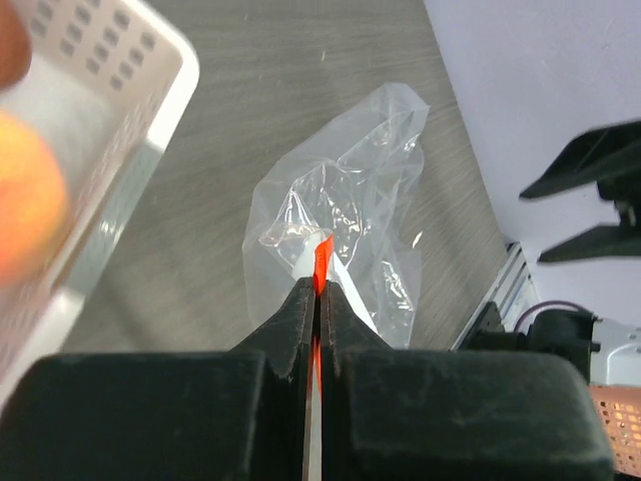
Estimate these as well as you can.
**Question:** how far between the point at (332,201) and the point at (389,264)
In m, please. Roughly is fine.
**Answer:** 0.11 m.

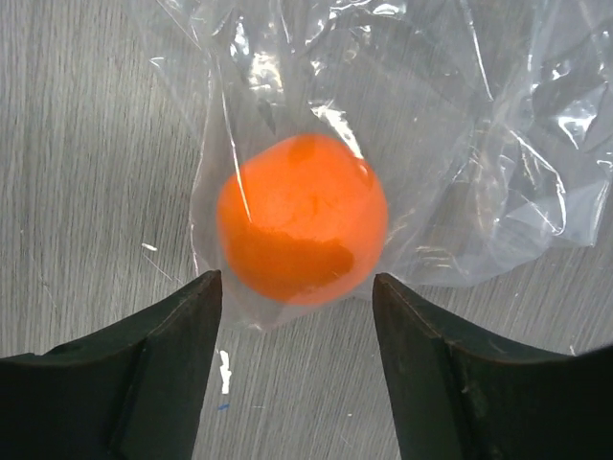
**Question:** how far between the point at (165,373) and the point at (323,32)
In m, please. Roughly is fine.
**Answer:** 0.18 m.

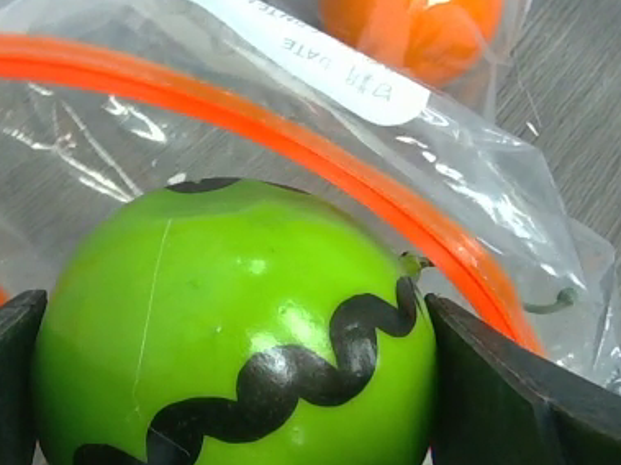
**Question:** how far between the point at (41,159) and the point at (289,31)
In m, please. Roughly is fine.
**Answer:** 0.14 m.

